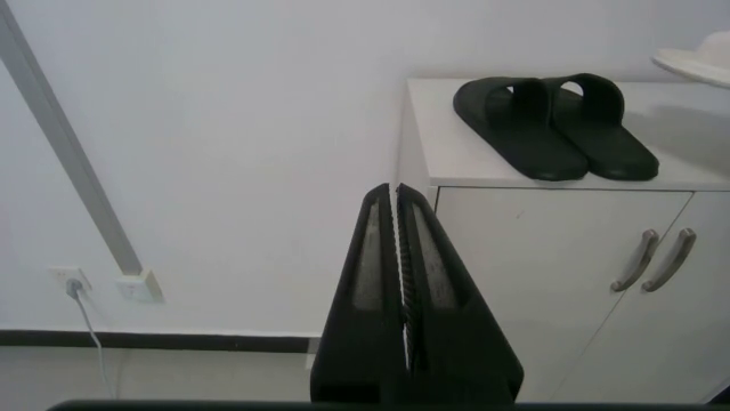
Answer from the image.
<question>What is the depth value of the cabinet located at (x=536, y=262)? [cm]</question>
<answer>33.1 centimetres</answer>
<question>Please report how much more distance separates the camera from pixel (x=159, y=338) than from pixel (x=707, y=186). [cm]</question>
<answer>50.0 centimetres</answer>
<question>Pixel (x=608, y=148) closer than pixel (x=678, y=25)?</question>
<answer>Yes</answer>
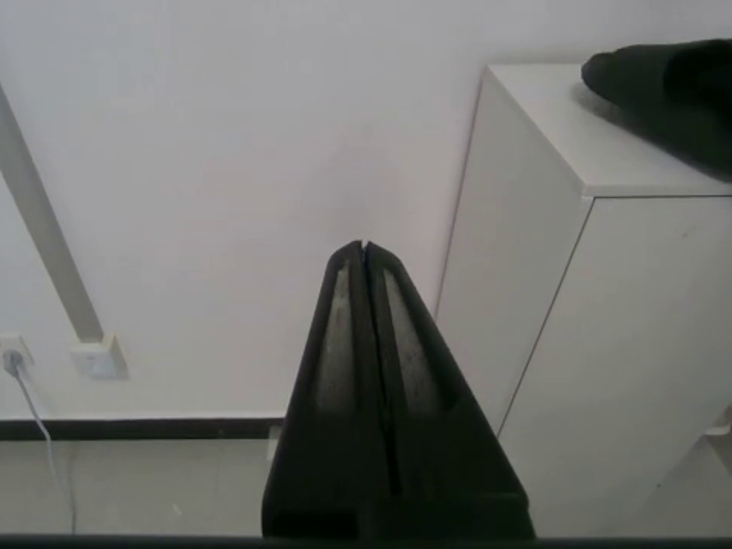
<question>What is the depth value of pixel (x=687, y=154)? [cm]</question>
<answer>31.3 centimetres</answer>
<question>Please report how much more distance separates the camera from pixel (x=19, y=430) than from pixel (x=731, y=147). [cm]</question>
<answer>44.7 centimetres</answer>
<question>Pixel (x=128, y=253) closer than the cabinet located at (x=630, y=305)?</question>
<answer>No</answer>
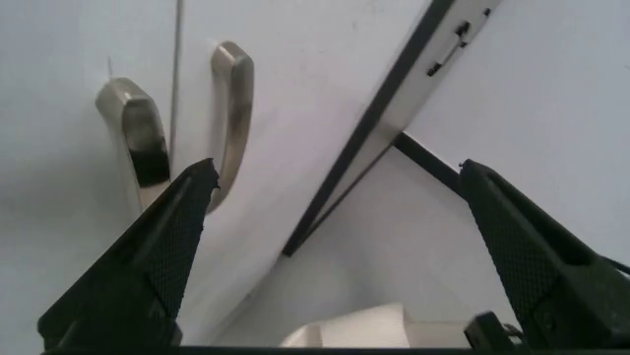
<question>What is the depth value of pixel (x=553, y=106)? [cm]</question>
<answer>87.1 centimetres</answer>
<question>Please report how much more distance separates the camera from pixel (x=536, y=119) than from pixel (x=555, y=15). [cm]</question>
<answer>13.9 centimetres</answer>
